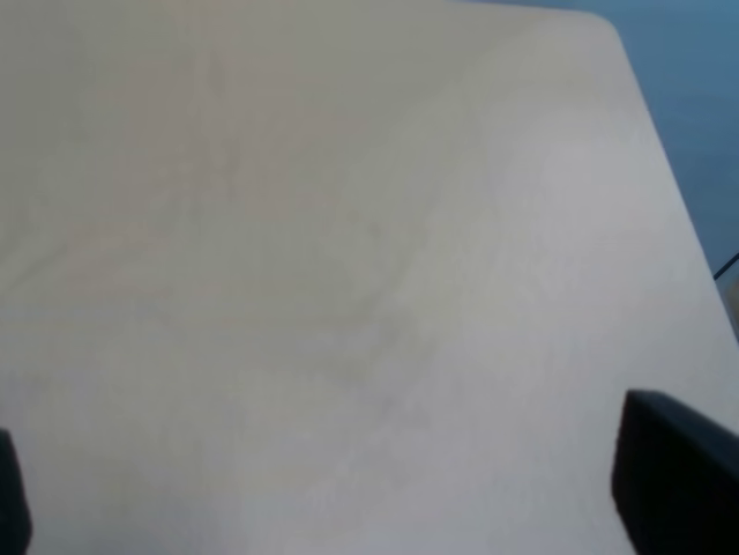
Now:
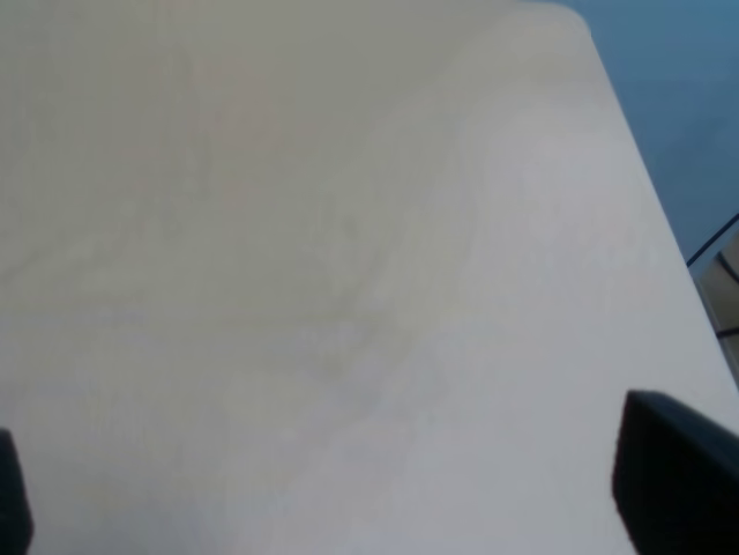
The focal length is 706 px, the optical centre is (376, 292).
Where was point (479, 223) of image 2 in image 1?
[505, 231]
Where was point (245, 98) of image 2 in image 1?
[275, 99]
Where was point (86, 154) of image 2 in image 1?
[117, 149]
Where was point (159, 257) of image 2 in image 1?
[186, 253]
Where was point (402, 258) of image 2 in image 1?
[426, 263]
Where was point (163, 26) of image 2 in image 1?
[197, 25]
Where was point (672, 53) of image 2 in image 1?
[705, 66]
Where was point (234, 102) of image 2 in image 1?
[264, 102]
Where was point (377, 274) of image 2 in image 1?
[400, 278]
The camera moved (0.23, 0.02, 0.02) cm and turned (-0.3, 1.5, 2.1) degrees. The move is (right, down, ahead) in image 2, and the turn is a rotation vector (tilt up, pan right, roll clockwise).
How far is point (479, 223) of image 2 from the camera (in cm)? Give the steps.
In image 1: (505, 231)
Lens distortion: small
Corrected for the turn = (505, 231) rotated by (0.3, -1.5, -2.1) degrees = (484, 223)
Shift in x = 484 - 479 = 5 px, too small to triangulate
Depth ~ 47.7 cm
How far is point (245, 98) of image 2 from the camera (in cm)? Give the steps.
In image 1: (275, 99)
Lens distortion: small
Corrected for the turn = (275, 99) rotated by (0.3, -1.5, -2.1) degrees = (249, 98)
Shift in x = 249 - 245 = 4 px, too small to triangulate
Depth ~ 51.7 cm
